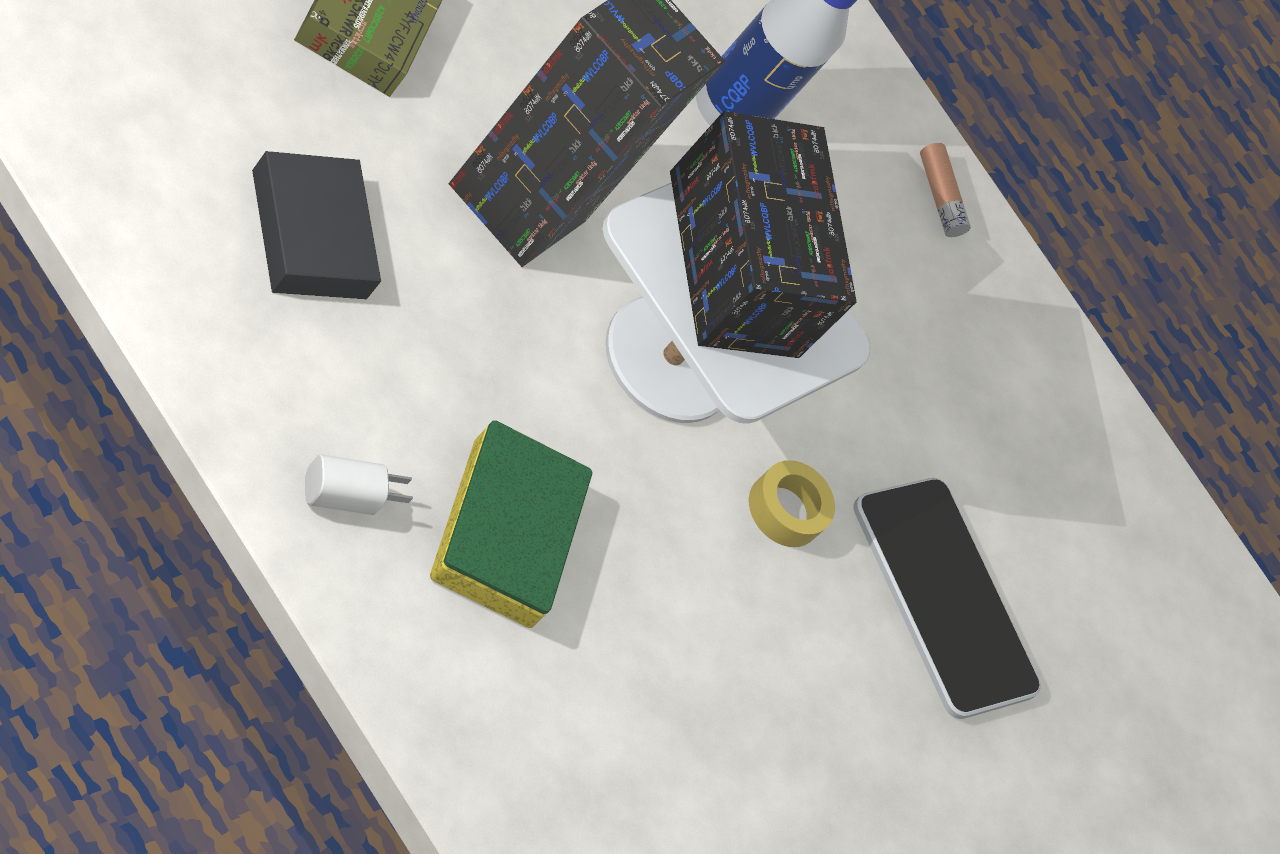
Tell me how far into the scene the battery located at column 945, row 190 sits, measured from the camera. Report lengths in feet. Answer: 7.9 feet.
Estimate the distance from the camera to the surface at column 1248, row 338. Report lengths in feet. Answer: 11.6 feet.
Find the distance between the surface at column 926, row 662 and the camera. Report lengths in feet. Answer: 7.3 feet.
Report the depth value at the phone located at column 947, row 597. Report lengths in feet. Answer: 7.3 feet.
